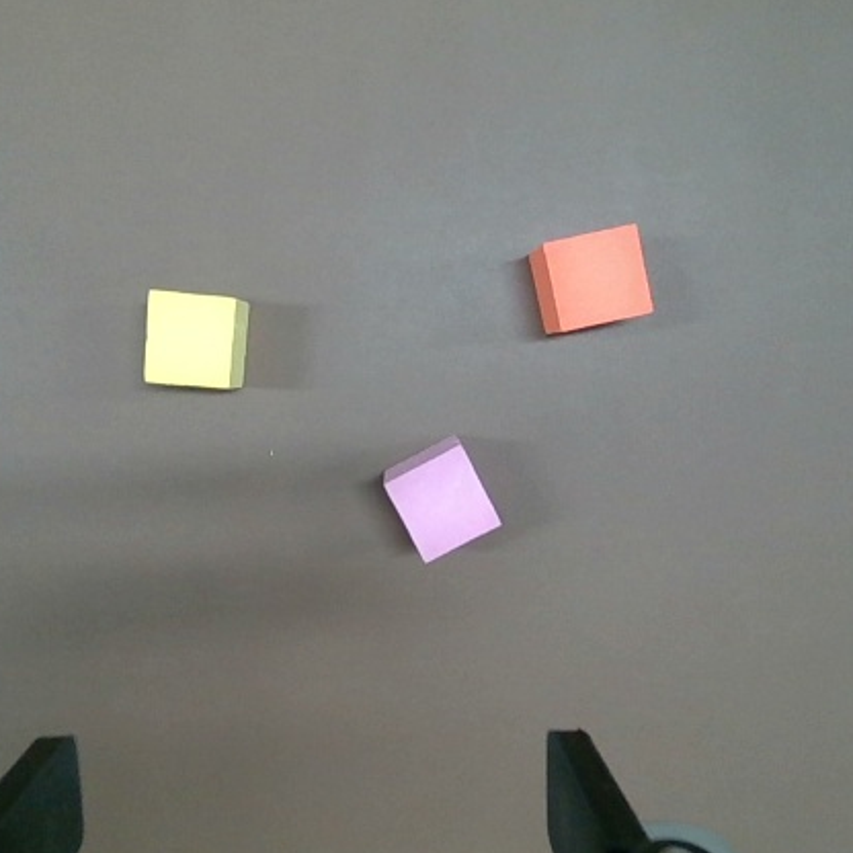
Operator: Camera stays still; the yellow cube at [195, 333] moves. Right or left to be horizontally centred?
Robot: right
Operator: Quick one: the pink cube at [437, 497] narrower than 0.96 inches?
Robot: no
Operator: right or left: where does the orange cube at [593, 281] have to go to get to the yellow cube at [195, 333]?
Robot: left
